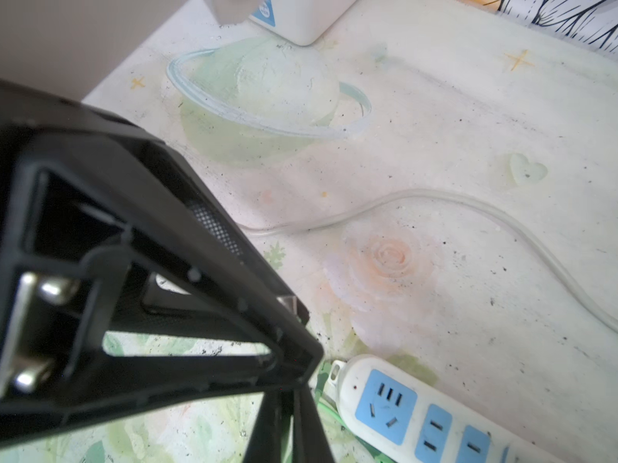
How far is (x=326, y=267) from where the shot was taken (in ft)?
0.812

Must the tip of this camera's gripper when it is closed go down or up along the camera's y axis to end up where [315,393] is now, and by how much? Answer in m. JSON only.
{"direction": "down", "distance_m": 0.071}

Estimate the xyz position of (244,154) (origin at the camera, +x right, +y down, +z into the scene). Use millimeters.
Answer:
(-74, -81, 293)

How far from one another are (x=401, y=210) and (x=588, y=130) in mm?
209

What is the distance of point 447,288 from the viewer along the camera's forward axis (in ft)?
0.791

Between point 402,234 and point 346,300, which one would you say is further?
point 402,234

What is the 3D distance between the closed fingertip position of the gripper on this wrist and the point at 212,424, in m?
0.163

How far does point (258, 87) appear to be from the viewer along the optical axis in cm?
32.6

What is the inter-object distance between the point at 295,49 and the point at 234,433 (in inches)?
15.84

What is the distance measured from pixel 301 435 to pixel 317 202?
0.220m

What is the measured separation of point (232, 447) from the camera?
198 millimetres

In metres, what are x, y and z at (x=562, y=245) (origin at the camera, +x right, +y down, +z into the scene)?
(0.227, 0.012, 0.254)

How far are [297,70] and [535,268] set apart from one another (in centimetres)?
31.9

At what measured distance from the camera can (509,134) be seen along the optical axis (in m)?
0.295

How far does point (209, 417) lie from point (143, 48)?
44.2 cm

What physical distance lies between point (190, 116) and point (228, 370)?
0.320m

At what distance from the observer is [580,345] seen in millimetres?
225

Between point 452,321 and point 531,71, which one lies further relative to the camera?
point 531,71

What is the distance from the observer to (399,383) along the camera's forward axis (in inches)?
7.49

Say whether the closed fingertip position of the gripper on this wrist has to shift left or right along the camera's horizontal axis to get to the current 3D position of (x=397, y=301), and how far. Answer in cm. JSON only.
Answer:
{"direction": "right", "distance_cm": 8.5}

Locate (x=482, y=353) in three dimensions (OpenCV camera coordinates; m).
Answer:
(0.142, 0.094, 0.223)

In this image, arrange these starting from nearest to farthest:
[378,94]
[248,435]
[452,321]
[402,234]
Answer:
[248,435]
[452,321]
[402,234]
[378,94]

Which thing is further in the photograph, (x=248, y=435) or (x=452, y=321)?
(x=452, y=321)

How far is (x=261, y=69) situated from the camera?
0.335m

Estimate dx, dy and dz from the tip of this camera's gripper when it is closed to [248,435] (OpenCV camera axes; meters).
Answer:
(-0.042, 0.100, 0.108)

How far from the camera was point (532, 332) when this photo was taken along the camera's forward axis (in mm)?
229

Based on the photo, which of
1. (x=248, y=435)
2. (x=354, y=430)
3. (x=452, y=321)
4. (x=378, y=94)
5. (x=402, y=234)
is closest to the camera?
(x=354, y=430)
